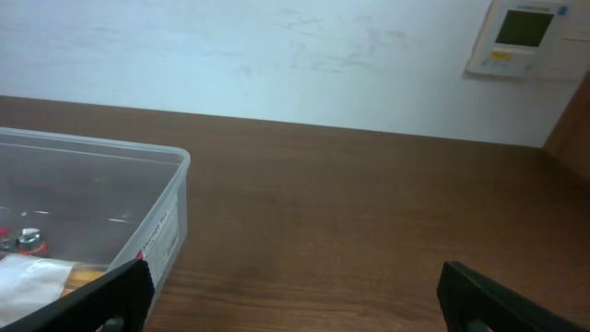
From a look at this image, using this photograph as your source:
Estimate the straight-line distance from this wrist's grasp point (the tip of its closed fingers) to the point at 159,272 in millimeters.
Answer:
209

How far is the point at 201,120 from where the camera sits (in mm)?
597

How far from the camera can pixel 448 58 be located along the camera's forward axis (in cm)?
56.5

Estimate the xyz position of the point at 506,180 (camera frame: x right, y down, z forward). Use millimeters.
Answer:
(370, 26, 511)

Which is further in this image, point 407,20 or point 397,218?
point 407,20

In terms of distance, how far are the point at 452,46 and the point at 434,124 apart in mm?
157

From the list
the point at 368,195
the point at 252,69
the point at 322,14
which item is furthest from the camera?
the point at 252,69

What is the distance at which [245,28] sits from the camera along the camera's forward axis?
1.777ft

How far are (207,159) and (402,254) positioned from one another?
313 millimetres

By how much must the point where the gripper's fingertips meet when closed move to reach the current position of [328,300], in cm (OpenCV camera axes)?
(3.4, 9.2, 18.6)

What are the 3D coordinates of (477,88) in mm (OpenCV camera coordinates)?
(369, -154, 592)

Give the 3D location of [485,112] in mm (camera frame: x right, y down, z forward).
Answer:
(402, -110, 617)

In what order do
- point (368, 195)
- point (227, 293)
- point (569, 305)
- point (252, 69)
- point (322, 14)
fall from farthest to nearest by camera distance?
point (252, 69)
point (322, 14)
point (368, 195)
point (569, 305)
point (227, 293)

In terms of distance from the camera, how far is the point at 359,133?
0.619 meters

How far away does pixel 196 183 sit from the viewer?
417mm

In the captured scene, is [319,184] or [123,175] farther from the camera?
[319,184]

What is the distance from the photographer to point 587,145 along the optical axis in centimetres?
56.3

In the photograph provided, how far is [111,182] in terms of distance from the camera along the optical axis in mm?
313

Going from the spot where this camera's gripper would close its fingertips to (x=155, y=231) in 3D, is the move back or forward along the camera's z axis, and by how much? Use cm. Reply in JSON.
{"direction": "forward", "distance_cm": 13.3}

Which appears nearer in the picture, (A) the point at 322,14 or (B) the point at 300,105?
(A) the point at 322,14

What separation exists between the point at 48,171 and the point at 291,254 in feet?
0.889

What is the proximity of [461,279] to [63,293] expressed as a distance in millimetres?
245

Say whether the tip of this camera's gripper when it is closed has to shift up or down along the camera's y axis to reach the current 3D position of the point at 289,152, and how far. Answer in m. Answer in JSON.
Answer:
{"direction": "up", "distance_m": 0.056}

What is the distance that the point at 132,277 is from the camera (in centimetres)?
8.4

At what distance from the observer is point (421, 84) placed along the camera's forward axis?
0.590 meters

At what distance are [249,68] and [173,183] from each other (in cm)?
38.2

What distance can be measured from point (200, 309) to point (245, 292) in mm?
42
